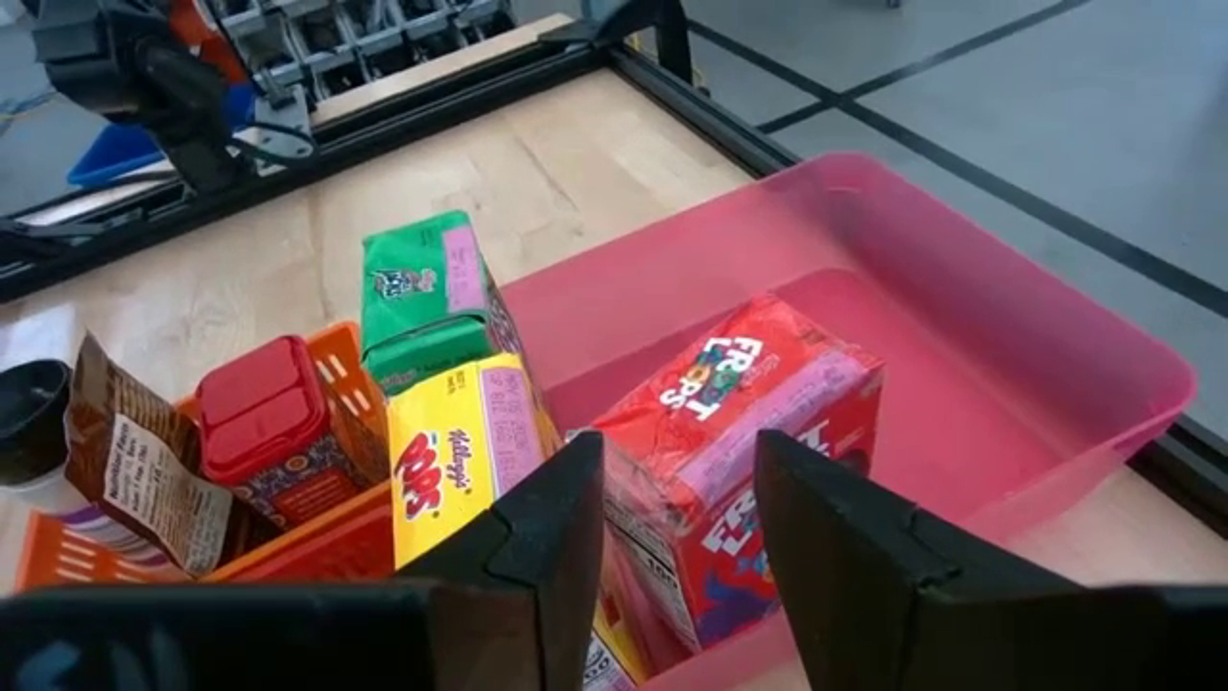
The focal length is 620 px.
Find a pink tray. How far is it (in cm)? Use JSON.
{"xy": [1033, 386], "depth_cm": 26.0}
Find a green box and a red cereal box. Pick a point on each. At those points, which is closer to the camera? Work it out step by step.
Green box: at (436, 323), depth ~ 19.3 cm
Red cereal box: at (770, 375), depth ~ 15.1 cm
Comparison: 15.1 < 19.3
Closer: red cereal box
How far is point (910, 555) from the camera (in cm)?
6.3
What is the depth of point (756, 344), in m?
0.160
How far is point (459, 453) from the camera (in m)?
0.149
